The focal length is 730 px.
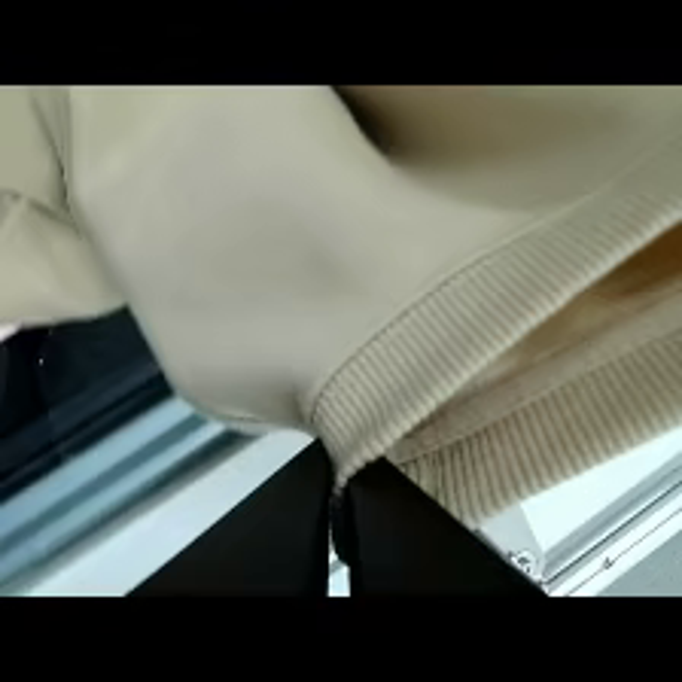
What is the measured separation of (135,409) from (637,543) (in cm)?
33.2

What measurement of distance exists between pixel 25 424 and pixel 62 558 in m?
0.073

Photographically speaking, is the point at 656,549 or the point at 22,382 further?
the point at 656,549

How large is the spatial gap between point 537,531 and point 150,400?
0.246 m

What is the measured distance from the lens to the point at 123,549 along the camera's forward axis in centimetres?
37.2

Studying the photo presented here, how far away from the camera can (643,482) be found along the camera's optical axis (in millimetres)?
457

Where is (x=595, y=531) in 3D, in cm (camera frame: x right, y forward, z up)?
(17.3, 45.9, -11.3)

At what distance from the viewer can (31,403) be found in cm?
33.7

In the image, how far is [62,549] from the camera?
14.21 inches

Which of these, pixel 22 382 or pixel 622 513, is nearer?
pixel 22 382

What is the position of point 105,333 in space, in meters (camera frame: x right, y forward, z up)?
(-0.099, 0.338, 0.009)

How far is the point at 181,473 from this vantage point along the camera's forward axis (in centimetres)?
36.9

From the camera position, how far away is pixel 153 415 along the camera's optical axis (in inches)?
14.01

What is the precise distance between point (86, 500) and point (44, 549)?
0.032 metres

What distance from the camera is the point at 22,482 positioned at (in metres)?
0.347

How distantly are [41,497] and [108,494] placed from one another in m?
0.031

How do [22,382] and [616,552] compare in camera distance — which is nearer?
[22,382]

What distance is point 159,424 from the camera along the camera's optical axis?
1.175 feet

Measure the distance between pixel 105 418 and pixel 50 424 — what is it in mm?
25

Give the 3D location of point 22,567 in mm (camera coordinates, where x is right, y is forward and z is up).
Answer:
(-145, 357, -106)

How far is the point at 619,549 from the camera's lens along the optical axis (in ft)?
1.541
